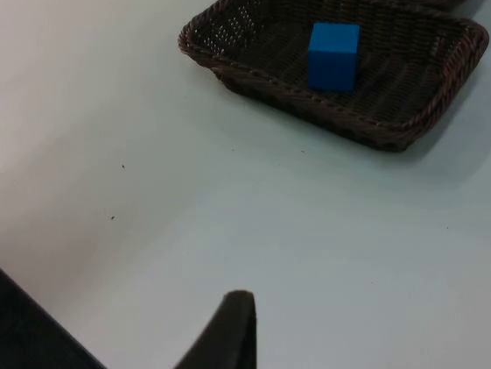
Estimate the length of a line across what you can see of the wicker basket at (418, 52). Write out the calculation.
Real size ≈ 29.3 cm
Edge pixels: (196, 17), (455, 94)
Apparent size = √((455 - 196)² + (94 - 17)²) = 270 px
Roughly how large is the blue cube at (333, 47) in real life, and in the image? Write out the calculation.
Real size ≈ 7.1 cm
Edge pixels: (330, 91), (335, 22)
Apparent size = √((335 - 330)² + (91 - 22)²) = 69 px
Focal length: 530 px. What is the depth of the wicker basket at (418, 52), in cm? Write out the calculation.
Depth = focal length · real size / apparent size = 530 · 29.3 / 270 = 57.5 cm
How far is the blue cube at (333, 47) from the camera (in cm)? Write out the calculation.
Depth = focal length · real size / apparent size = 530 · 7.1 / 69 = 54.5 cm
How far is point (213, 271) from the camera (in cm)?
45.3
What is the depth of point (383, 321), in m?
0.415
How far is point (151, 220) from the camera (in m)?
0.494
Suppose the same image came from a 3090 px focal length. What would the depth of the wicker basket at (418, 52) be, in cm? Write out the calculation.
Depth = focal length · real size / apparent size = 3090 · 29.3 / 270 = 335.3 cm
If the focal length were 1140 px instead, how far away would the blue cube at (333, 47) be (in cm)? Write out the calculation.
Depth = focal length · real size / apparent size = 1140 · 7.1 / 69 = 117.3 cm
